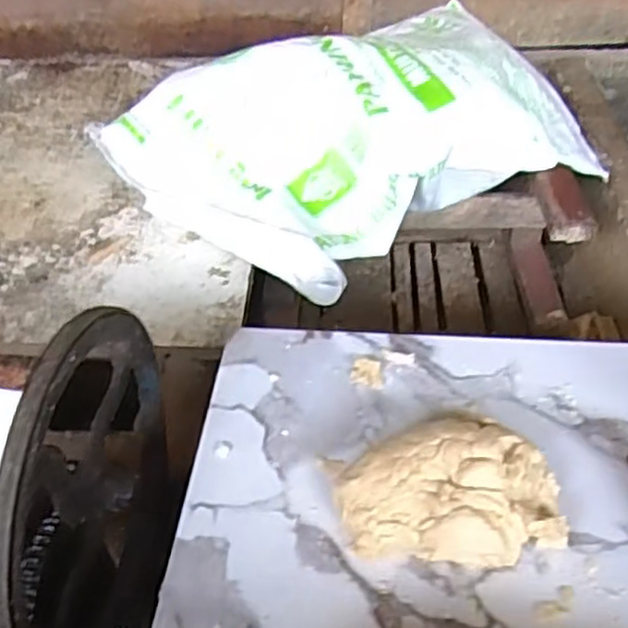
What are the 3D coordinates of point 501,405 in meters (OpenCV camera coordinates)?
(0.145, 0.071, 0.553)

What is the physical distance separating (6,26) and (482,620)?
146.4 centimetres

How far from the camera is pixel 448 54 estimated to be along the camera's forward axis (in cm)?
101.5

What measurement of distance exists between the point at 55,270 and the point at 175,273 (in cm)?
17.0

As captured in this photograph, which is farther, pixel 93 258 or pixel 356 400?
pixel 93 258

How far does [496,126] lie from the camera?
997 millimetres

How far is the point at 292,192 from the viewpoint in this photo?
3.302ft

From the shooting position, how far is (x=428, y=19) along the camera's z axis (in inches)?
47.75

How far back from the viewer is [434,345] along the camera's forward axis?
1.975ft

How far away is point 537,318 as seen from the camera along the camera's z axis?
107.2 centimetres

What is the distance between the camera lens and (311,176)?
1.01 m

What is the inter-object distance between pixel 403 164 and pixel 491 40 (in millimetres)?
273

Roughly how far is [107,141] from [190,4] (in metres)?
0.55

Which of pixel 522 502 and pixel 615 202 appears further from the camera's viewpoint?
pixel 615 202

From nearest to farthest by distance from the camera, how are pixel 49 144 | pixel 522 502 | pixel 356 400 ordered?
1. pixel 522 502
2. pixel 356 400
3. pixel 49 144

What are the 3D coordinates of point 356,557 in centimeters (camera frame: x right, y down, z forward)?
(2.8, 16.0, 46.8)

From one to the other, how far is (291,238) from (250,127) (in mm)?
204

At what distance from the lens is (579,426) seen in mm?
537

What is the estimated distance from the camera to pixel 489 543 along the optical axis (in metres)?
0.43

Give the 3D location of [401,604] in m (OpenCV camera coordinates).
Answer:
(0.055, 0.183, 0.448)

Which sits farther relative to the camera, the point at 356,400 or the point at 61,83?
the point at 61,83

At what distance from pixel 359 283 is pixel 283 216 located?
0.29 meters

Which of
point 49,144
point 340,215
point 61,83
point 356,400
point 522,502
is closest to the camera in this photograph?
point 522,502
